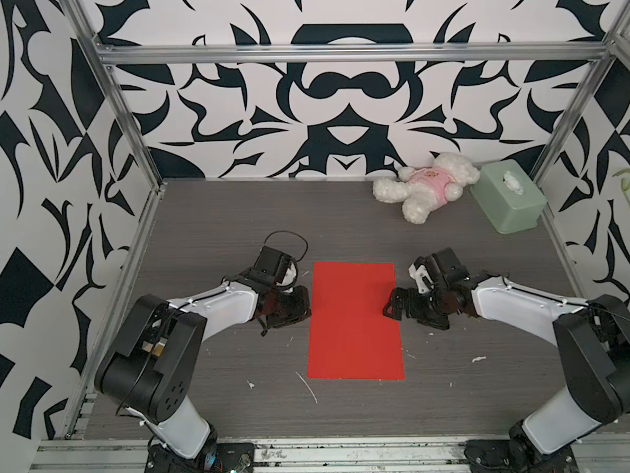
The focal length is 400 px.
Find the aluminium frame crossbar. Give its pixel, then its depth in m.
(587, 51), 0.945 m
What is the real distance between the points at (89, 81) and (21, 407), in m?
0.71
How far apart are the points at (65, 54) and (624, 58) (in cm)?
121.0
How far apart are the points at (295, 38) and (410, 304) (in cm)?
65.0
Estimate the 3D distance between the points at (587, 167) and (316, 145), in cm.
72.1
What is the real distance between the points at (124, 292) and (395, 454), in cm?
74.6
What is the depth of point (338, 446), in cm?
78.6
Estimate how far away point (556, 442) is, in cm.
60.5
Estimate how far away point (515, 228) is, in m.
1.10
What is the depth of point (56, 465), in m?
0.77
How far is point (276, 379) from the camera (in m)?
0.86
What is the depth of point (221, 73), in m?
0.99
